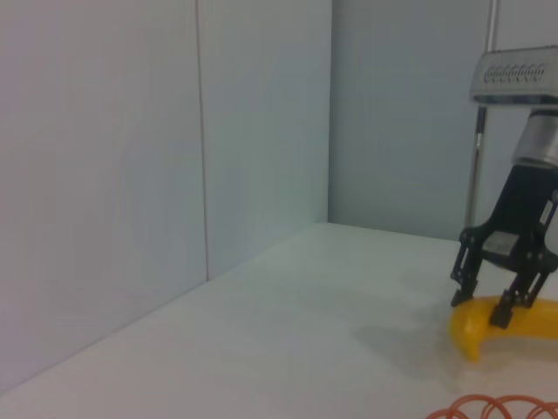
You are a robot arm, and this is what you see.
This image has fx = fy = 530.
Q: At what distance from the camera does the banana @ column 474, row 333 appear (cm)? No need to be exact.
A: approx. 47cm
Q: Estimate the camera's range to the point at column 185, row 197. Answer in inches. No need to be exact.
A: approx. 24in
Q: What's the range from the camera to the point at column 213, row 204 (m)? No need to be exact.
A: approx. 0.66m
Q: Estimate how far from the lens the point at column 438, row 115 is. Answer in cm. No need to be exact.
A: approx. 85cm
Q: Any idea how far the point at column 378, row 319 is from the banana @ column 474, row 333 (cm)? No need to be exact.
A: approx. 12cm
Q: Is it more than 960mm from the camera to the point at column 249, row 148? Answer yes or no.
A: no
